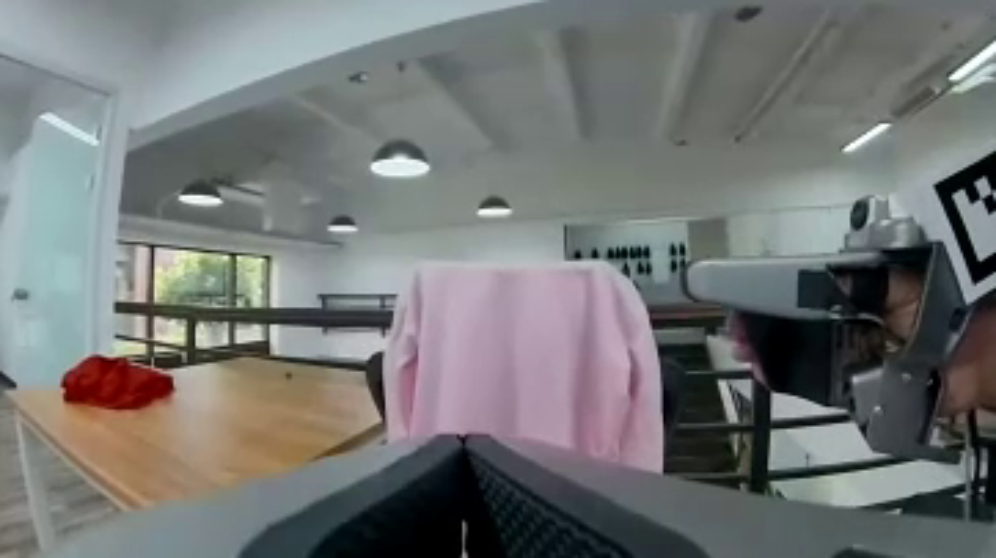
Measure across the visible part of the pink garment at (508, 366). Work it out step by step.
Physical span ~ 38.2 cm
Edge pixels: (383, 366), (658, 366)
Span in the image = 658 - 383 = 275 px
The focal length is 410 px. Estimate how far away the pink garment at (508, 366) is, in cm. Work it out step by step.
Distance = focal length * physical span / span in the image = 410 * 38.2 / 275 = 57.0 cm
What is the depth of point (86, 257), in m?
2.175
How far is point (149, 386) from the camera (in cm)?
101.5
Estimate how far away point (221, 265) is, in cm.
664.2
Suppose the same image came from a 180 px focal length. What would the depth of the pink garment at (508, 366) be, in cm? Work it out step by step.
Distance = focal length * physical span / span in the image = 180 * 38.2 / 275 = 25.0 cm
